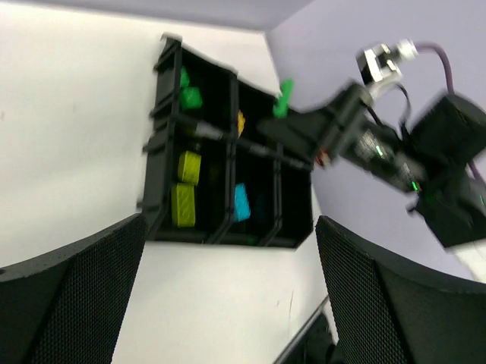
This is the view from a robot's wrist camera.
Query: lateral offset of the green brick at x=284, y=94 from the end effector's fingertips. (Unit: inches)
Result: Looks like 2.1 in to the right.
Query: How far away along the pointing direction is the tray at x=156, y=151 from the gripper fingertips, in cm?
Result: 23.9 cm in the pointing direction.
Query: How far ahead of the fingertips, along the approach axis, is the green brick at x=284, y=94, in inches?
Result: 8.7 in along the approach axis.
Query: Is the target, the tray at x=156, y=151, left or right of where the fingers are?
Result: I'd say left.
